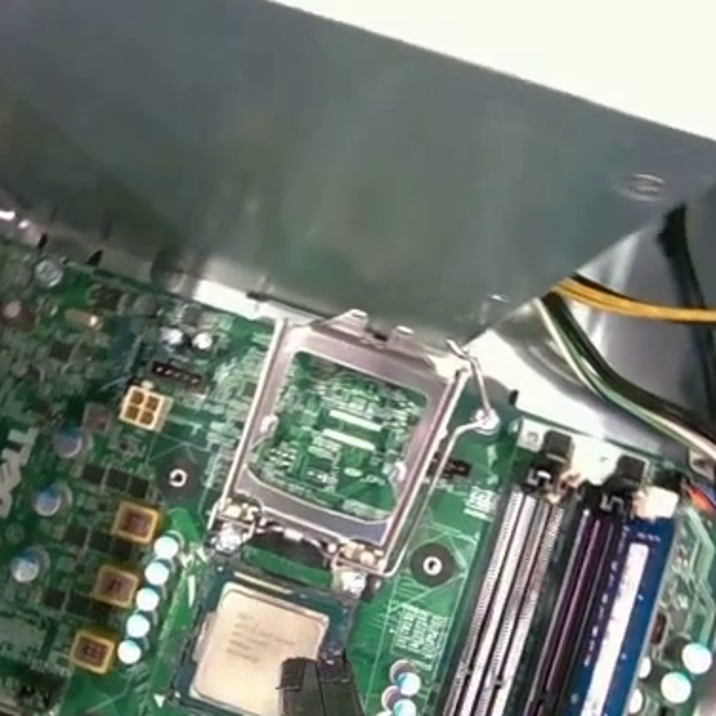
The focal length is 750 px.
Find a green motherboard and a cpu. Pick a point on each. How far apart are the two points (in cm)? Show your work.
Green motherboard: at (8, 557), depth ~ 21.3 cm
Cpu: at (261, 650), depth ~ 20.4 cm
Difference across the image ~ 7.6 cm
Depth difference = 21.3 - 20.4 = 0.9 cm
Total distance = sqrt(difference across the image**2 + depth difference**2) = sqrt(7.6**2 + 0.9**2) = 7.7 cm
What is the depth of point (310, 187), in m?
0.13
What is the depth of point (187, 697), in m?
0.20
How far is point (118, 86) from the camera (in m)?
0.11
